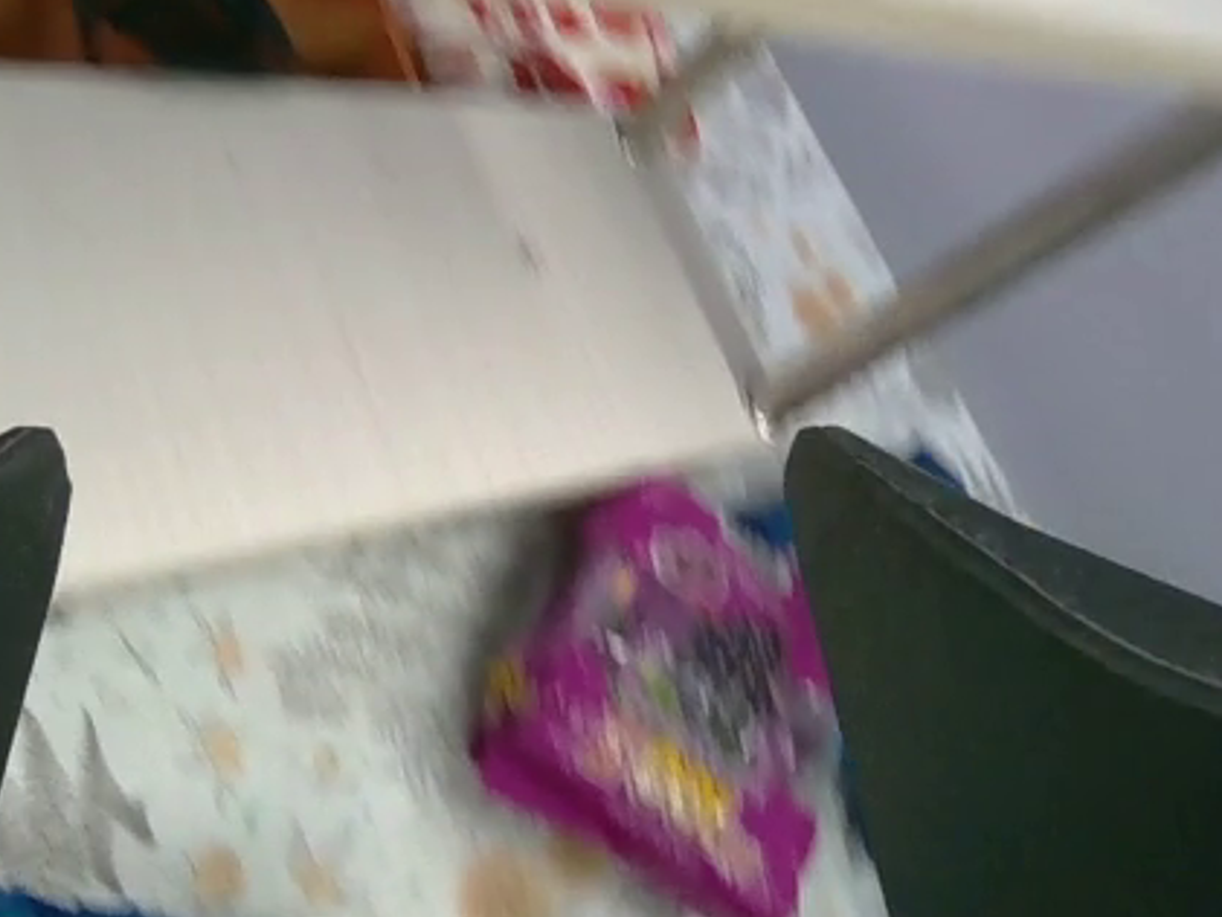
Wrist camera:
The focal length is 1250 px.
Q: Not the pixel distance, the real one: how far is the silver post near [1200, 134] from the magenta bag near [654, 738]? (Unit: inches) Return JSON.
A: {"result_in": 11.6}
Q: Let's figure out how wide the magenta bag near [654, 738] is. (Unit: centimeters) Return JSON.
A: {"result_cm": 13.4}
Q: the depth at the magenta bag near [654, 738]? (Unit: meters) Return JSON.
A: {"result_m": 0.469}
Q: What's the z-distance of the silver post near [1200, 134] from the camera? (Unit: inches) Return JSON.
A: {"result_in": 17.2}
